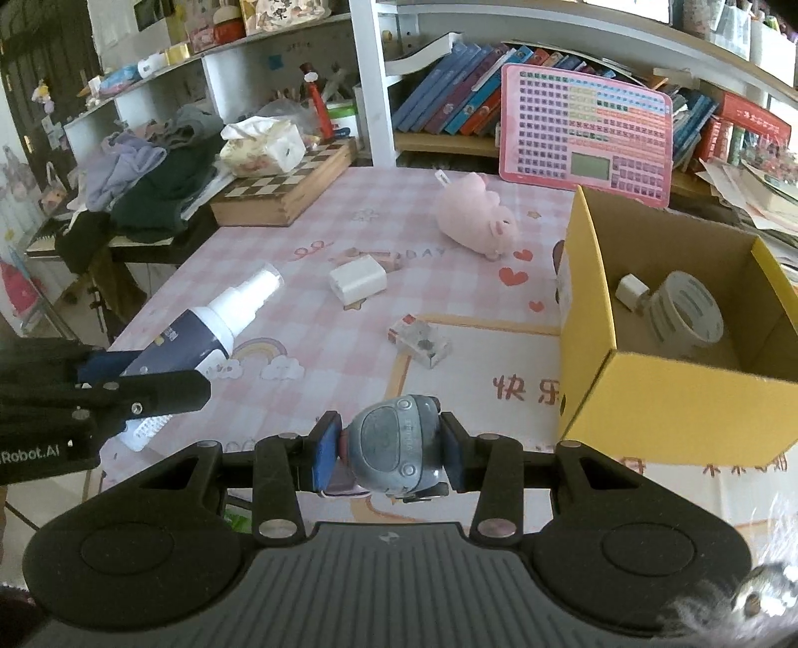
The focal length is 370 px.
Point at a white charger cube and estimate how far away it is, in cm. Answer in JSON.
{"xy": [358, 279], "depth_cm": 38.2}
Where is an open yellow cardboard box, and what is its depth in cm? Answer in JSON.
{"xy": [664, 399], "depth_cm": 17.9}
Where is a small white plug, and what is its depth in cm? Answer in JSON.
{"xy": [631, 292], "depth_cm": 33.2}
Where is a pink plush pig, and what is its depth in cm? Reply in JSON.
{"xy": [474, 215], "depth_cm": 40.4}
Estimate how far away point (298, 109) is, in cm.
65.1
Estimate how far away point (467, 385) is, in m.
0.311
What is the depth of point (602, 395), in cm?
19.6
